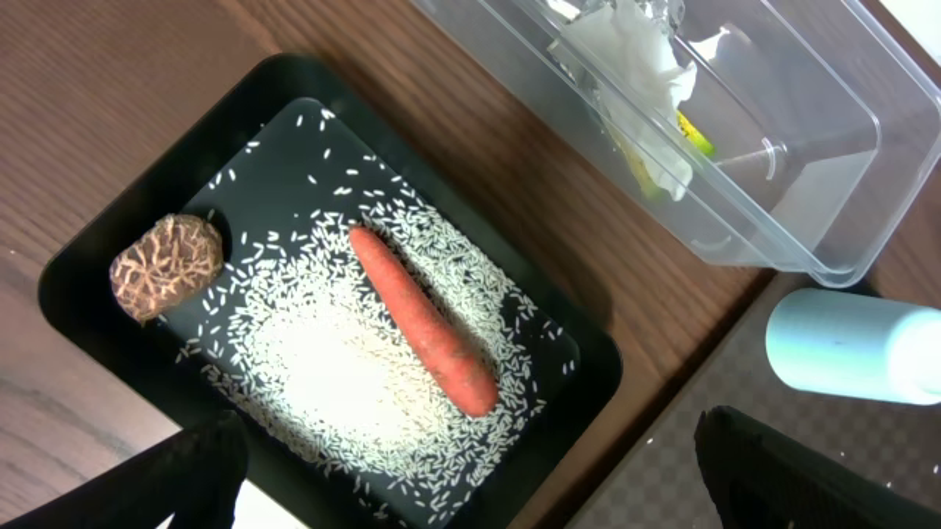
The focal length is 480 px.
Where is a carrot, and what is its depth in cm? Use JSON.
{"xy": [449, 359], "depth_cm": 27.7}
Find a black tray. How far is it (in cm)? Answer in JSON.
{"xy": [133, 350], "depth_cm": 26.5}
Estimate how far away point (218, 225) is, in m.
0.28
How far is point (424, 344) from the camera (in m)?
0.28
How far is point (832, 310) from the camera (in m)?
0.32
